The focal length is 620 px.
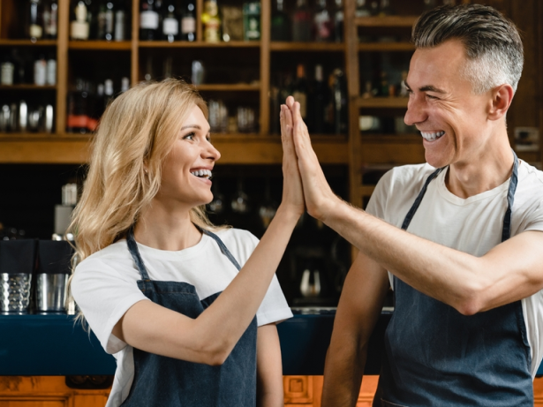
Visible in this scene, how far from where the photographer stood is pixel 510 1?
360cm

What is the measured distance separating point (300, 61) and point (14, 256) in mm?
2593

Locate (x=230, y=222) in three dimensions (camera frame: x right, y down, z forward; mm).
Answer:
(-246, 112, 3763)

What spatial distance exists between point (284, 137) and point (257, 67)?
282 centimetres

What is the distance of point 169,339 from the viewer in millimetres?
1084

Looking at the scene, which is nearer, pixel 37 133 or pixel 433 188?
pixel 433 188

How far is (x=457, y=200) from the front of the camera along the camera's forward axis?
1.31m

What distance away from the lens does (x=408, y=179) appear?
4.68 ft

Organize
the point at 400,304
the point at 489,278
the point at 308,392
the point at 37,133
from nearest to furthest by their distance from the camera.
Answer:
the point at 489,278 → the point at 400,304 → the point at 308,392 → the point at 37,133

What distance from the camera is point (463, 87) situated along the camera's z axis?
4.17 ft

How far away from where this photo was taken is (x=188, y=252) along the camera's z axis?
52.2 inches

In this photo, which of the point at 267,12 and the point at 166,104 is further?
the point at 267,12

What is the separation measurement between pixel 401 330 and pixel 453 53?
0.58 meters

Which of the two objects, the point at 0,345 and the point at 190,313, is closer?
the point at 190,313

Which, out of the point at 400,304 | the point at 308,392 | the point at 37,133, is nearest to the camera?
the point at 400,304

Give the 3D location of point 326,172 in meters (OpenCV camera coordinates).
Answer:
(0.34, -0.19, 3.82)

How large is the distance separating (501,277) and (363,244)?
0.25 m

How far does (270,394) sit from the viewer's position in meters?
1.30

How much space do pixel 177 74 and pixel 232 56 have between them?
415 mm

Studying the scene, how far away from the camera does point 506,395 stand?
3.91 ft

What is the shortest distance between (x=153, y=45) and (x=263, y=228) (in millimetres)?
1256

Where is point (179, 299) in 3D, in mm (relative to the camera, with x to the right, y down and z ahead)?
(-181, 189, 1223)

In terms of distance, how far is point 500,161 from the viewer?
1305 mm
